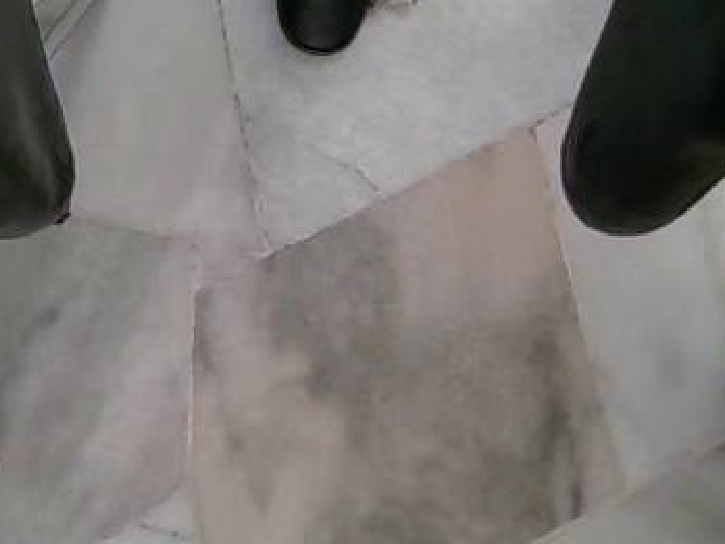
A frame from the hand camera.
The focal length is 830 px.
Please compare the surface at (453, 203) and the surface at (588, 207) and say which is nearer to the camera.
=> surface at (588, 207)
distance from camera to the surface at (161, 317) (inches)? Leave out the unit.
=> 24.8
How far from the marble floor at (367, 447) is the surface at (588, 207) (inches)? Leave out the unit.
=> 22.6
How far are the surface at (630, 509) and the surface at (598, 369) from each other (inches)? Leave out the unit.
=> 4.7
Along the viewing direction, how far away is the marble floor at (367, 447) (inches)? Leave out the unit.
=> 26.0
does the surface at (278, 151) sit further than 10in away from the lens
Write 1 for yes and 0 for no.
=> 1
Find the distance between the surface at (630, 509) and the camera. I need it in inches. Leave out the unit.
=> 27.3
Camera distance of the surface at (598, 369) (inches)? Leave out the unit.
=> 26.8
